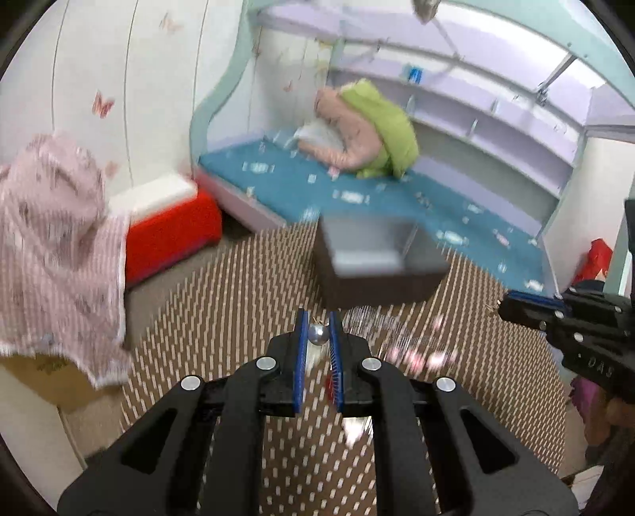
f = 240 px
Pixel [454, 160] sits 138.1 cm from the camera.
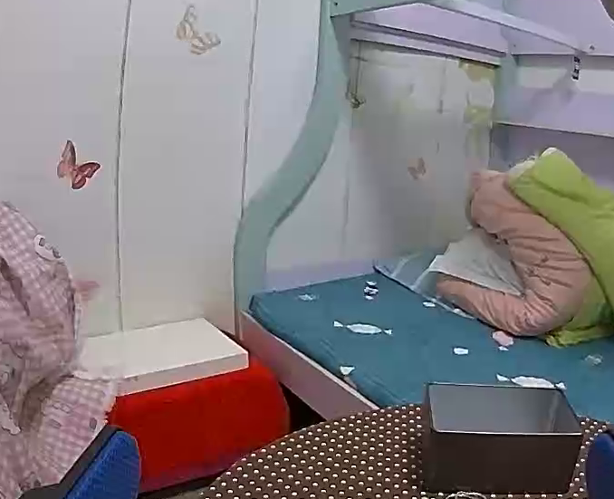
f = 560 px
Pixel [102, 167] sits 147.4 cm from the camera.
